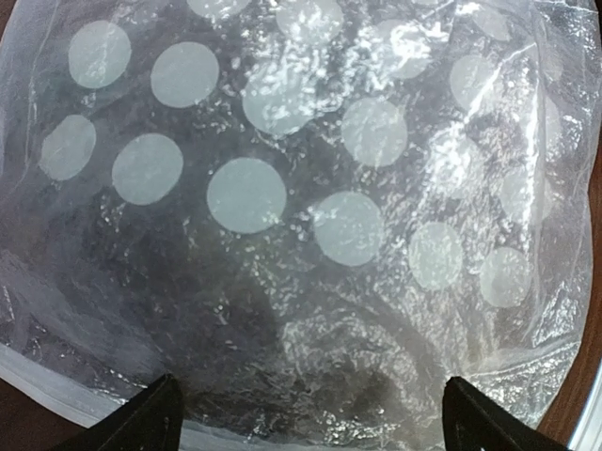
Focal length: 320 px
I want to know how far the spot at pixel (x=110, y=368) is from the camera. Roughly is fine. Somewhere near 90 mm.
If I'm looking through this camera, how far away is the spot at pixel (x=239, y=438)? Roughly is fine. Roughly 95 mm from the viewpoint.
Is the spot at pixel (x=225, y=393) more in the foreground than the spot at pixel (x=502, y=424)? Nope.
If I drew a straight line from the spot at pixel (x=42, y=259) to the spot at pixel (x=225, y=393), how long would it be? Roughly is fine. That's roughly 83 mm.
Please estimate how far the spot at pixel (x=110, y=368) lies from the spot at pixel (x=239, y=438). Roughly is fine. The distance is about 52 mm.
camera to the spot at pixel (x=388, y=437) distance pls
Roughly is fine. About 103 mm from the camera.
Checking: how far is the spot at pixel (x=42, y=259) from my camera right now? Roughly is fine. The camera is 87 mm from the spot at pixel (x=42, y=259).
